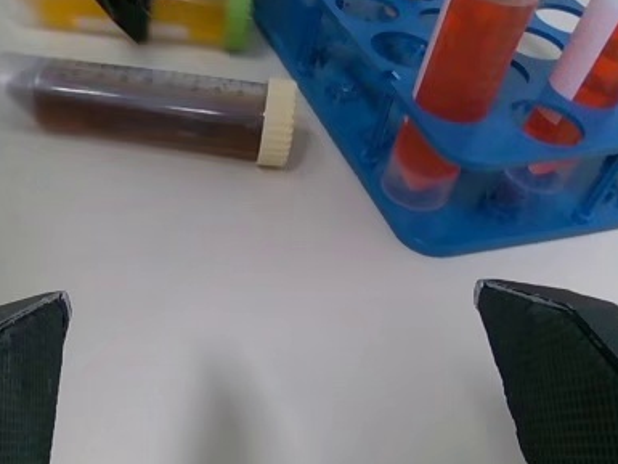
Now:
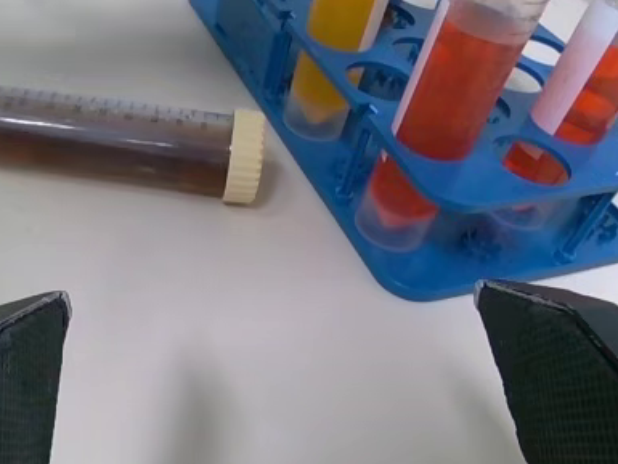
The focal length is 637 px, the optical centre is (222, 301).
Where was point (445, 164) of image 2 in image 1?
[464, 126]
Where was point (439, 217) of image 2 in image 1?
[459, 177]
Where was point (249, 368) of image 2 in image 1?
[279, 311]
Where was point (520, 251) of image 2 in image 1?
[538, 213]
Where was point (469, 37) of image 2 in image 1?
[480, 2]
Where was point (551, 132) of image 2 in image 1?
[569, 97]
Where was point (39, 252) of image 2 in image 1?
[90, 208]
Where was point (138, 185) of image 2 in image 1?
[179, 149]
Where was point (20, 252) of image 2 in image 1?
[73, 208]
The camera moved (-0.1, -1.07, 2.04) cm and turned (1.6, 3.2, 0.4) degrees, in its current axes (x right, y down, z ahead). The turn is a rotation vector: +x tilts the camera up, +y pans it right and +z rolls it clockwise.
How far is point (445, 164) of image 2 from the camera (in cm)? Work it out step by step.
Match in image 1: (464, 126)
Lens distortion: small
With the camera's turn undone = (464, 126) rotated by (-1.6, -3.2, -0.4) degrees = (421, 147)
Parallax in x = 421 - 445 = -24 px
Pixels from centre = 421 - 222 = 199 px
Depth = (focal length · move right - pixels from centre · move ahead) / parallax = (637 · (-0.1) - 199 · 2.04) / (-24) = (-63.7 - 405.96) / (-24) = -469.66 / (-24) = 19.6 cm
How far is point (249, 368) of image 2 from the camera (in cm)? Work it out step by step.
Match in image 1: (279, 311)
Lens distortion: small
With the camera's turn undone = (279, 311) rotated by (-1.6, -3.2, -0.4) degrees = (243, 328)
Parallax in y = 328 - 368 = -40 px
Pixels from centre = 328 - 301 = 27 px
Depth = (focal length · move down - pixels from centre · move ahead) / parallax = (637 · (-1.07) - 27 · 2.04) / (-40) = (-681.59 - 55.08) / (-40) = -736.67 / (-40) = 18.4 cm
